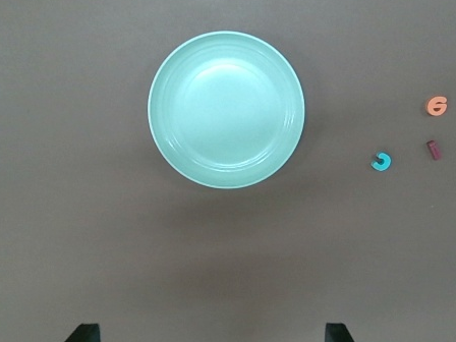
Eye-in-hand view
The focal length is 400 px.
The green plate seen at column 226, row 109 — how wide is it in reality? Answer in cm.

19.8

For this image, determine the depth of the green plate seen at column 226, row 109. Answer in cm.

51.5

